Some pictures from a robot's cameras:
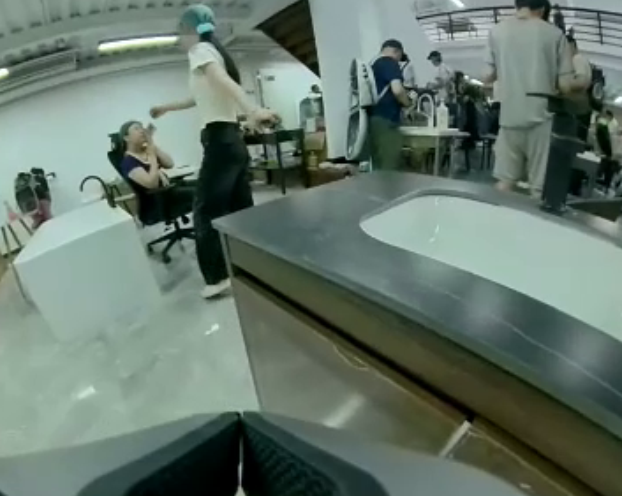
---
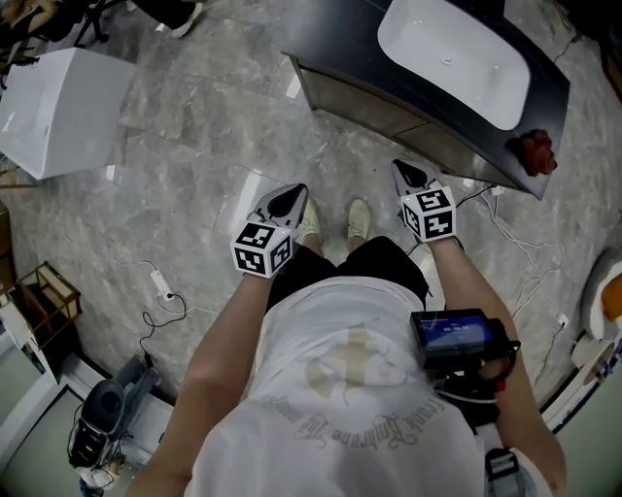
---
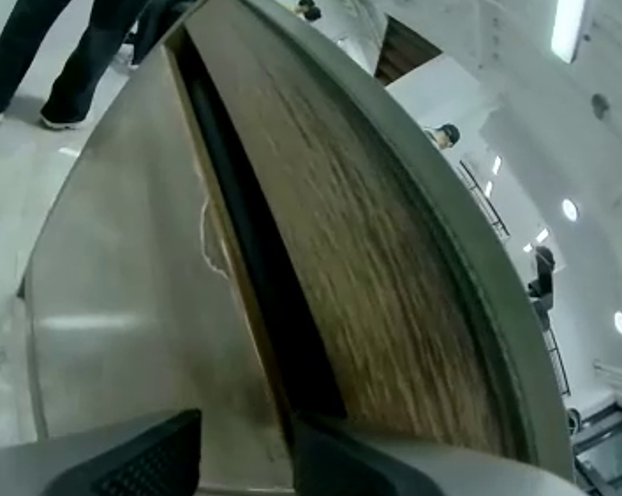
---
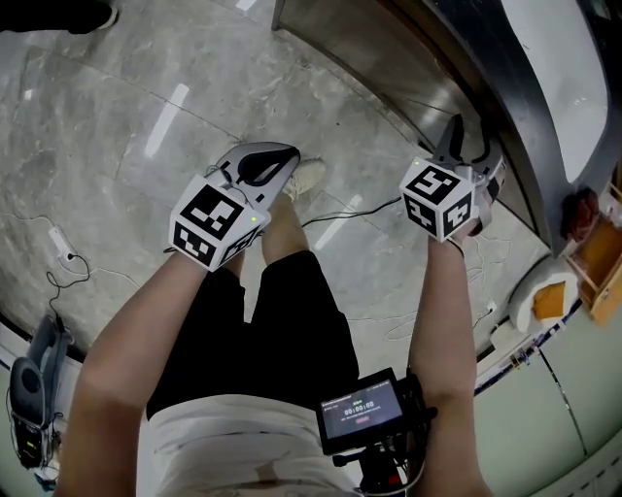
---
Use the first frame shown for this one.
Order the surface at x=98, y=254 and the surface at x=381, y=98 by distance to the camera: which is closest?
surface at x=98, y=254
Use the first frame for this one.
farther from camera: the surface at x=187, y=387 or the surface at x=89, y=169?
surface at x=89, y=169
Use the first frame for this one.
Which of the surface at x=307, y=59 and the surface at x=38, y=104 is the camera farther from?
surface at x=307, y=59
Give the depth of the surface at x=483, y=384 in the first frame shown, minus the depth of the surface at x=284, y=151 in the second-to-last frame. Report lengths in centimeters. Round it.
6
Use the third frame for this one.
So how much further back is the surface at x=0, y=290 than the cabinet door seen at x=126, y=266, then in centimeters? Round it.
19
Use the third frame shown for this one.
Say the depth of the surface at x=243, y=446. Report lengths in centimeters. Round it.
10
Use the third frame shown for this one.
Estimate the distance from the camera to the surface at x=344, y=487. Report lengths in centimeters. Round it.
7
